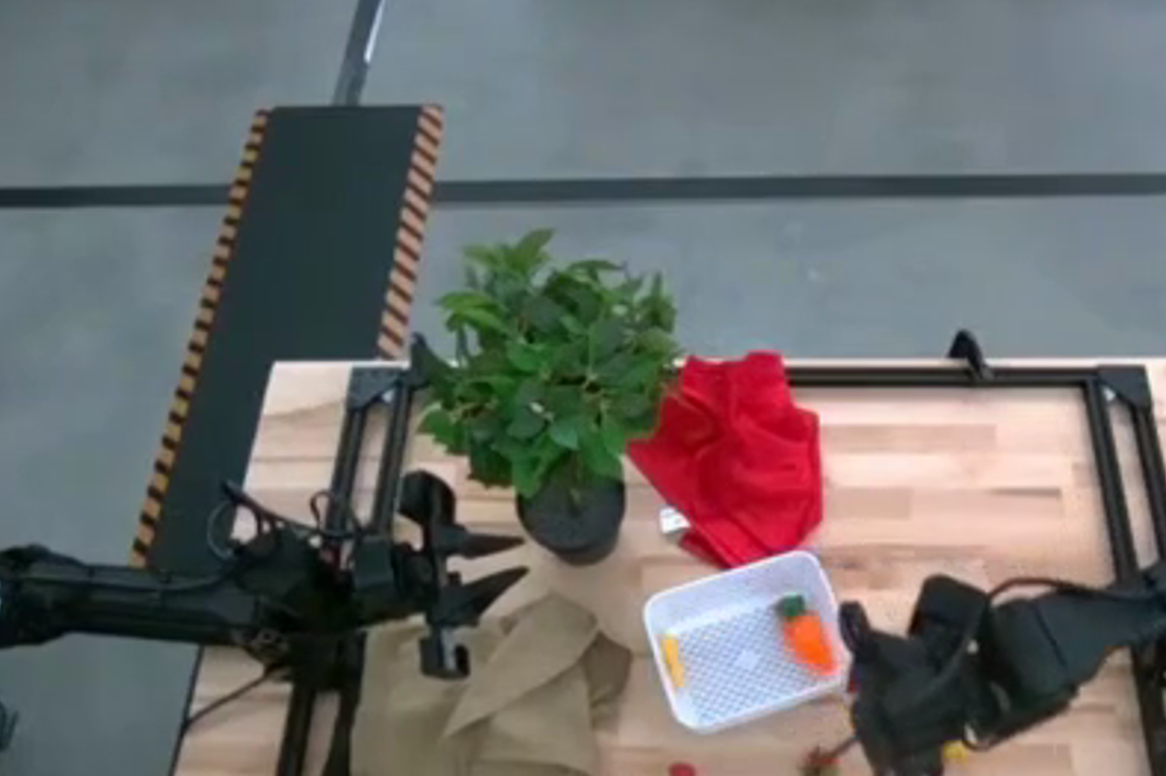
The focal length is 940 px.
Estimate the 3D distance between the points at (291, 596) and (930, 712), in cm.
52.1
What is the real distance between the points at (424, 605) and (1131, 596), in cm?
56.1
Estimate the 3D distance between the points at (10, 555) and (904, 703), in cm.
80.3
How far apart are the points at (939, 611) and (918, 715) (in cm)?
16.6
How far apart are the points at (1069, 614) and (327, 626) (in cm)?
62.3
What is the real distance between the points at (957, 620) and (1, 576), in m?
0.848
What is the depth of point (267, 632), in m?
0.820
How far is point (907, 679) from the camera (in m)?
0.678
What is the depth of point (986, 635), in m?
0.639
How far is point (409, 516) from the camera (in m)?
0.839
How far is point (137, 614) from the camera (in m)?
0.839
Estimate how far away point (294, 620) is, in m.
0.856
